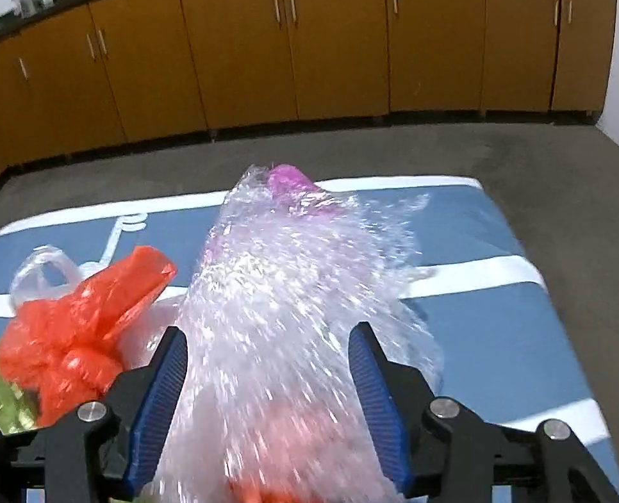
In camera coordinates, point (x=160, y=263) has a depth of 200 millimeters.
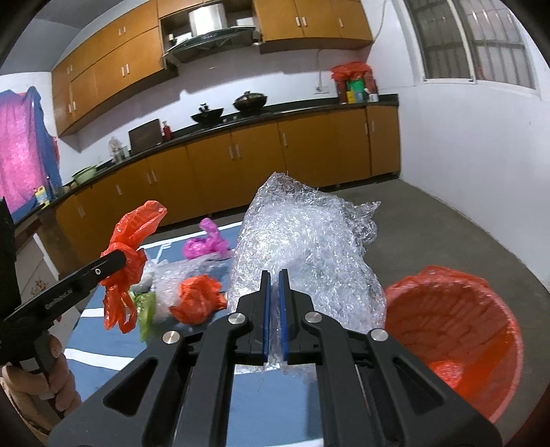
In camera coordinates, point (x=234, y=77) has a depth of 1767 millimeters.
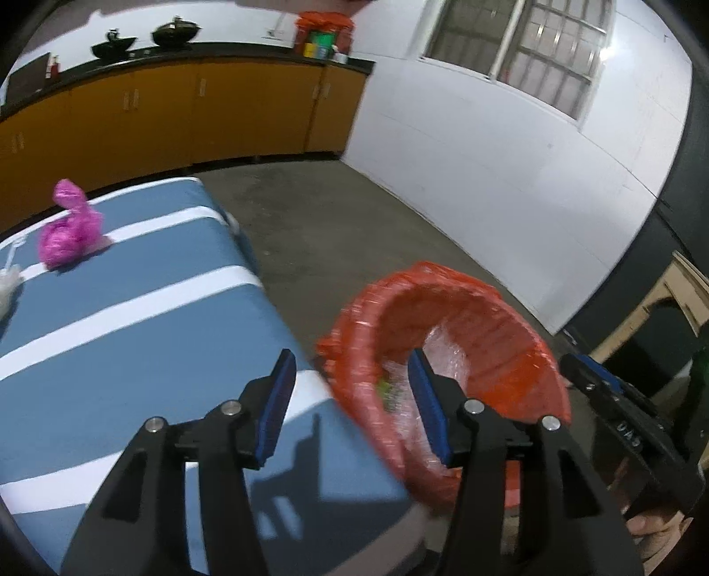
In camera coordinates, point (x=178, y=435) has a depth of 62 millimeters.
